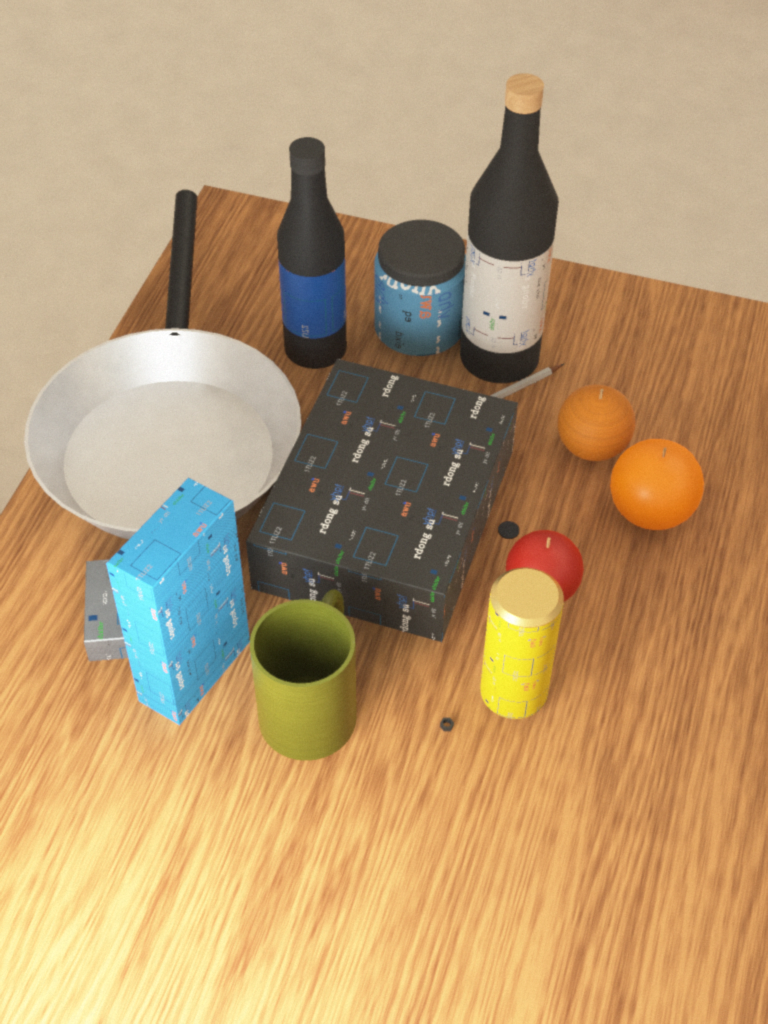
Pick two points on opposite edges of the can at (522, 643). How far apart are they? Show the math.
True size ≈ 5.2 cm
Endpoints: (485, 639), (555, 647)
Size in the image = √((555 - 485)² + (647 - 639)²) = 70 px
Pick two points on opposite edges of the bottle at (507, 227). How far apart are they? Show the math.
True size ≈ 7.4 cm
Endpoints: (468, 223), (554, 233)
Size in the image = √((554 - 468)² + (233 - 223)²) = 87 px
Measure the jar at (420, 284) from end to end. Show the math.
True size ≈ 12.6 cm
Endpoints: (420, 219), (420, 355)
Size in the image = 355 - 219 = 136 px
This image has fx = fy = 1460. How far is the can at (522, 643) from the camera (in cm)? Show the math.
Depth = focal length × true size / size in the image = 1460 × 5.2 / 70 = 108.5 cm
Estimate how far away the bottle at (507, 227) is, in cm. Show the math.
Depth = focal length × true size / size in the image = 1460 × 7.4 / 87 = 124.2 cm
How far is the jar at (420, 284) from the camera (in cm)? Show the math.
Depth = focal length × true size / size in the image = 1460 × 12.6 / 136 = 135.3 cm
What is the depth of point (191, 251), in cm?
140.0
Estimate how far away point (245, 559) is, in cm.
123.8
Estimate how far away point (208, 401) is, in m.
1.35
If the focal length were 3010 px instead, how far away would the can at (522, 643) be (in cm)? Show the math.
Depth = focal length × true size / size in the image = 3010 × 5.2 / 70 = 223.6 cm
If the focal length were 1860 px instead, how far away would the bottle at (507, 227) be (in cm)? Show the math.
Depth = focal length × true size / size in the image = 1860 × 7.4 / 87 = 158.2 cm
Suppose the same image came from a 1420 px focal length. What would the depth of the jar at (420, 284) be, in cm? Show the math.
Depth = focal length × true size / size in the image = 1420 × 12.6 / 136 = 131.6 cm
